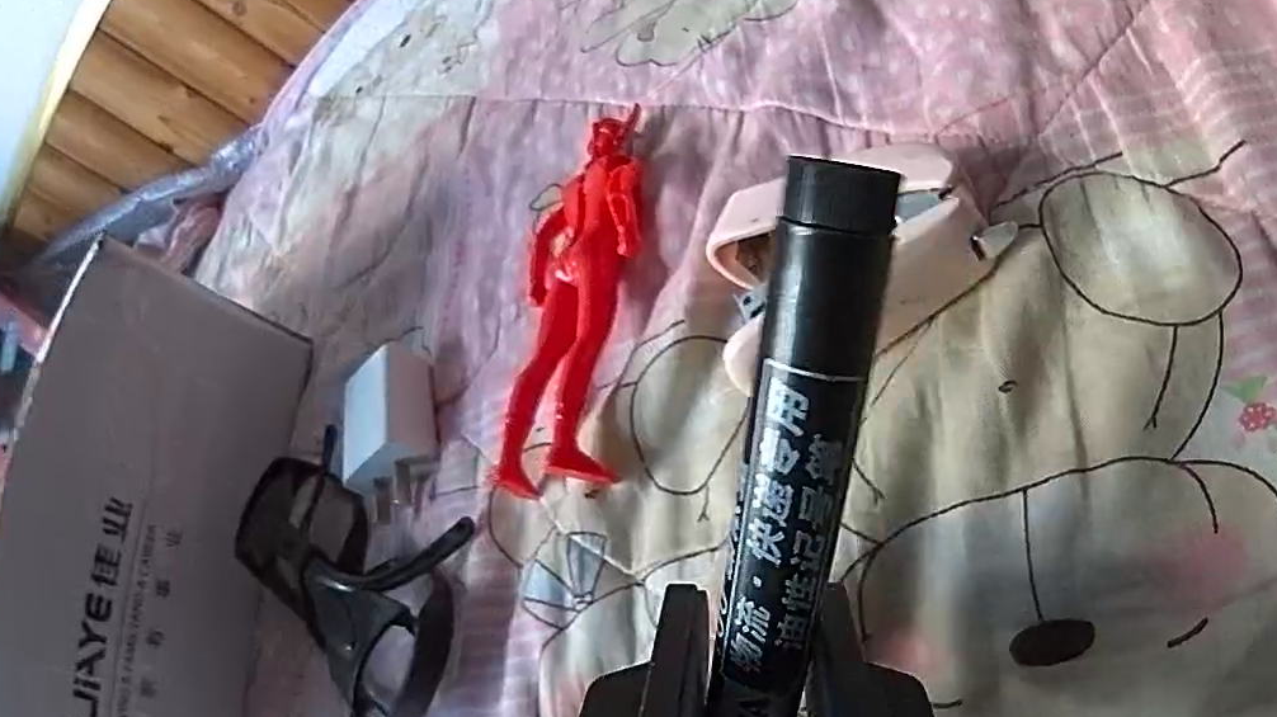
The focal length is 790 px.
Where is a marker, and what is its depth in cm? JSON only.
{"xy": [800, 439], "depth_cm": 8.9}
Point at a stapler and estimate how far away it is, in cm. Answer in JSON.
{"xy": [933, 274], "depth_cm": 14.6}
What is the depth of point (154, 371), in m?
0.26
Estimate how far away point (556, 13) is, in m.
0.31
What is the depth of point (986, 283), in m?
0.15
